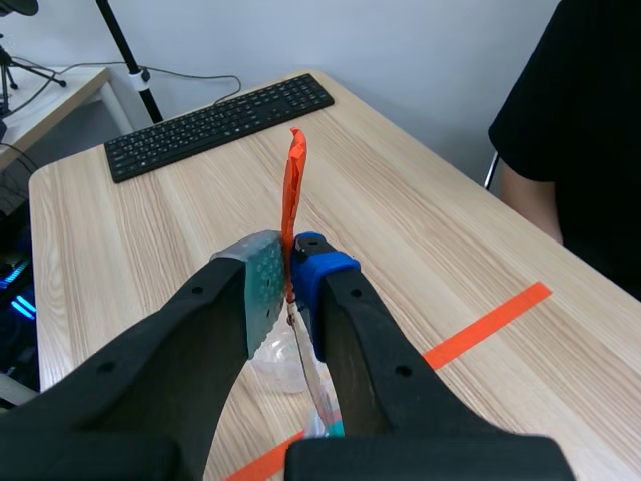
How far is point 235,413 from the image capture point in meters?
0.389

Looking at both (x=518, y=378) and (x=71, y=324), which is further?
(x=71, y=324)

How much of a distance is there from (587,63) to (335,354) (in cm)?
51.6

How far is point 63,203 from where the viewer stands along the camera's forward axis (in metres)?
0.641

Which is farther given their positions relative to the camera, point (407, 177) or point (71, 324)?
point (407, 177)

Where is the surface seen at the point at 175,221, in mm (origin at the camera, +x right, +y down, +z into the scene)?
(-226, -25, 585)

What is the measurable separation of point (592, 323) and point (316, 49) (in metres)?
0.709

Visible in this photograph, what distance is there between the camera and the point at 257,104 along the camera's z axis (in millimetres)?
755

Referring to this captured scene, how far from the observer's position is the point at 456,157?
3.090 feet

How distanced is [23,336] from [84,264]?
2.267 ft

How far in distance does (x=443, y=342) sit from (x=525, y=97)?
36.1 centimetres

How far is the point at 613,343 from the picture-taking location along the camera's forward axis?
0.395 metres

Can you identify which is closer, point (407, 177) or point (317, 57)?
point (407, 177)

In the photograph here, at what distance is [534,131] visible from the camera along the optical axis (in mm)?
539

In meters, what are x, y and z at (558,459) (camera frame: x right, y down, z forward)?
(0.027, 0.025, 0.044)

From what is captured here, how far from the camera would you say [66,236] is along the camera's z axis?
0.588 m

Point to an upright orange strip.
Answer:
(293, 190)

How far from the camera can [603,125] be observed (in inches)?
18.13
